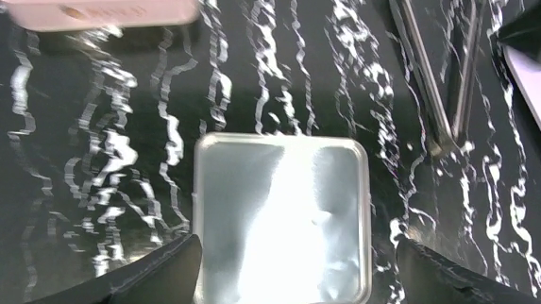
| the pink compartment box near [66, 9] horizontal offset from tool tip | Left 8.8 in. |
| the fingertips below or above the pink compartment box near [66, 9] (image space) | Below. |
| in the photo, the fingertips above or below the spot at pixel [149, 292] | Above. |
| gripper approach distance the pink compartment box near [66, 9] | 10.9 in. |
